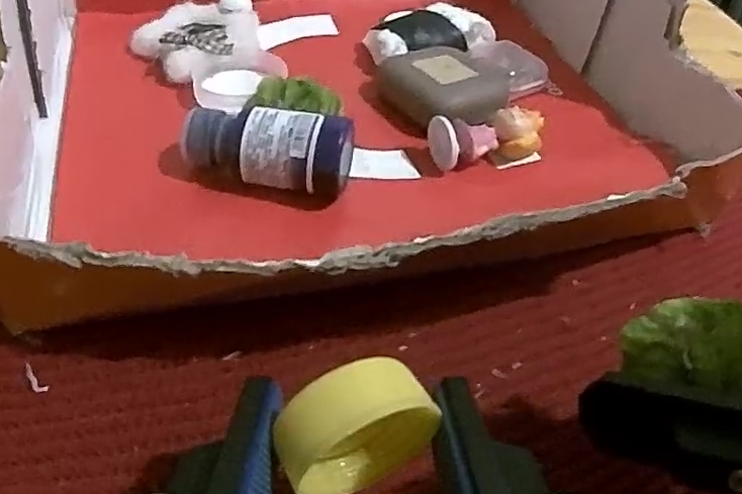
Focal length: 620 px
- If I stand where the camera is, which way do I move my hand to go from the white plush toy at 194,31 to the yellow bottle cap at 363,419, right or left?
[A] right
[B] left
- A
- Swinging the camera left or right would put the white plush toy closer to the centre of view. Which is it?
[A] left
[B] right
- A
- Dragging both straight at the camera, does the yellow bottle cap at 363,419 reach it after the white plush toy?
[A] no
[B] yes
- A
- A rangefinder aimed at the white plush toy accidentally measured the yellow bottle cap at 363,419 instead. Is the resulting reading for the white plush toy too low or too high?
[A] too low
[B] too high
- A
